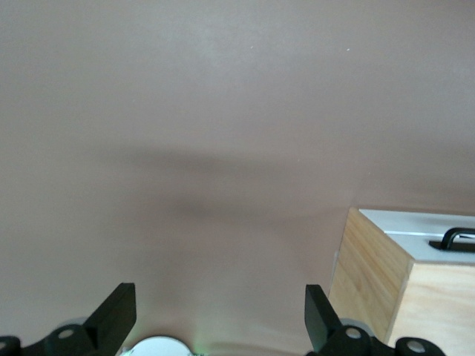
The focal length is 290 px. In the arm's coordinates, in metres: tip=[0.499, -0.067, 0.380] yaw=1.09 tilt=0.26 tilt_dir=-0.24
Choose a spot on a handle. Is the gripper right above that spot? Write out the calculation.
Handle: pixel (453, 233)
Where the gripper would land: (220, 146)
Offset right in the image ≈ 0.342 m
Offset up in the image ≈ -0.109 m
Image right, in the arm's axes = (cos(yaw), sin(yaw)) = (cos(1.09), sin(1.09)) = (0.462, 0.887)
Image up, in the arm's axes = (-sin(yaw), cos(yaw)) = (-0.887, 0.462)
Move = offset right × image right + offset up × image up = 0.342 × (0.462, 0.887) + (-0.109) × (-0.887, 0.462) = (0.255, 0.253) m
Goal = tip + move = (0.499, -0.067) + (0.255, 0.253) = (0.754, 0.186) m
Length of the move = √(0.255² + 0.253²) = 0.359 m
Lined up (within 0.02 m)? 0.359 ≥ 0.02, so no
